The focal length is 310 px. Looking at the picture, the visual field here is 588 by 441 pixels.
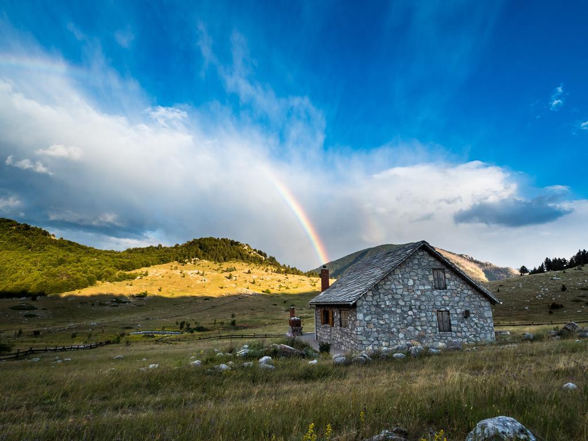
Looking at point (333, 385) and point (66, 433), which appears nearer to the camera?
point (66, 433)

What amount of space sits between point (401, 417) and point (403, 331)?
17382 millimetres

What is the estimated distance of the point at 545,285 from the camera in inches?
2077

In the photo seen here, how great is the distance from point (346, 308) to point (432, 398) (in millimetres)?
16936

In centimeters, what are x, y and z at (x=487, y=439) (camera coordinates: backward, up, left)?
(-382, -270, -238)

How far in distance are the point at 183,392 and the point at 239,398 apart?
214cm

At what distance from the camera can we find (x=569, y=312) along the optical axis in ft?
130

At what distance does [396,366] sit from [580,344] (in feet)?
31.3

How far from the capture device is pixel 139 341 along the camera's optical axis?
37094 millimetres

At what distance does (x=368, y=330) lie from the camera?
66.7ft

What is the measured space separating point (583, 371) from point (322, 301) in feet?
63.1

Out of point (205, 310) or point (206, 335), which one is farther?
point (205, 310)

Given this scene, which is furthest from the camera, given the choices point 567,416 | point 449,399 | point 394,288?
point 394,288

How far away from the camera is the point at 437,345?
2092 centimetres

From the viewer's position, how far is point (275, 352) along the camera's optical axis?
15.8 meters

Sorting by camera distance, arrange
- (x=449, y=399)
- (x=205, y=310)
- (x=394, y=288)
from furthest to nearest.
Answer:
1. (x=205, y=310)
2. (x=394, y=288)
3. (x=449, y=399)

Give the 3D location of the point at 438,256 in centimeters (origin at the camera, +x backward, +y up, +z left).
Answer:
(-2250, -260, -1052)

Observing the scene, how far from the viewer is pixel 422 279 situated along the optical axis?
72.9ft

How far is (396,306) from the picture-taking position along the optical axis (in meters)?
21.3

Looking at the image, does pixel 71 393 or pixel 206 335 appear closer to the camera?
pixel 71 393

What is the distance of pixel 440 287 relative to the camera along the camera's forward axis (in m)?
22.4

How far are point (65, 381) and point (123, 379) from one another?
2.09m

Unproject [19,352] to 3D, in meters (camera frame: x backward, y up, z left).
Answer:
(-26.72, -11.35, 23.62)
